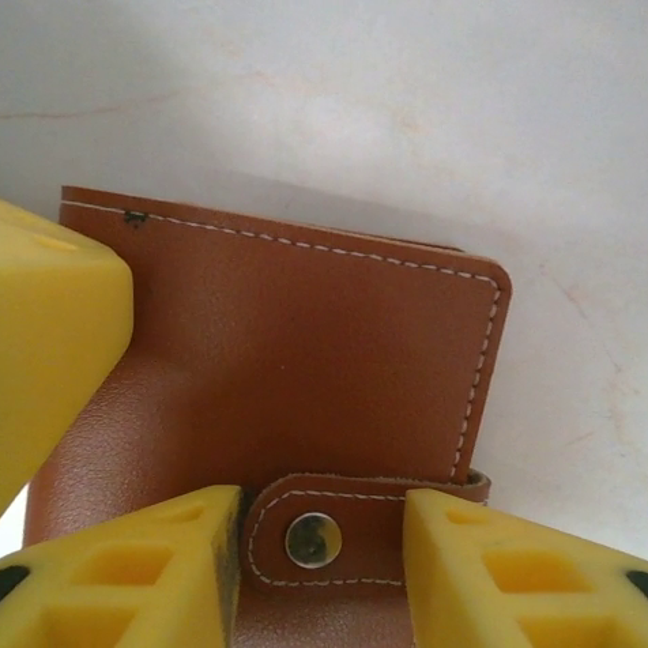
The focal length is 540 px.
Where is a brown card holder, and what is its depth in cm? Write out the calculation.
Location: (306, 349)
Endpoints: (239, 566), (294, 224)
Size in pixels = √((294 - 239)² + (566 - 224)²) = 346 px
Actual size ≈ 5.6 cm
Depth = focal length · actual size / size in pixels = 540 · 5.6 / 346 = 8.7 cm
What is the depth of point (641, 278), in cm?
10.1
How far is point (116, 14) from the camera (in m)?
0.095
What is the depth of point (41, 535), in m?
0.089
